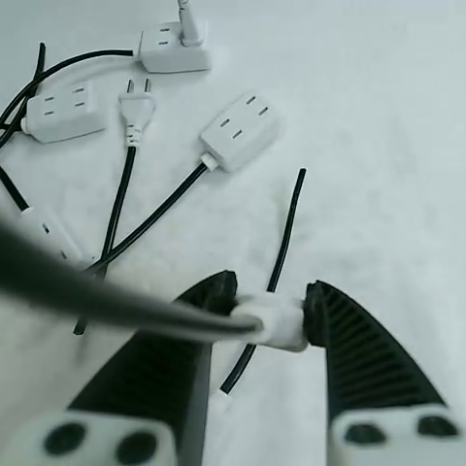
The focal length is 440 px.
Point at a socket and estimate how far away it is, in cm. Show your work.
Position in the image: (176, 48)
Endpoints: (140, 47), (205, 47)
Apparent size = 205 - 140 = 65 px
Real size: about 4.5 cm
Depth = focal length * real size / apparent size = 440 * 4.5 / 65 = 30.5 cm
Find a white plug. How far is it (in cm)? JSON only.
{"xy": [276, 321], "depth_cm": 12.5}
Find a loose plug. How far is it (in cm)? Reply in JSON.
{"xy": [133, 107], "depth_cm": 29.4}
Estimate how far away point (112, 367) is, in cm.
9.3
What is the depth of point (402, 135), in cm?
27.3
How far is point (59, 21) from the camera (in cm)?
34.8
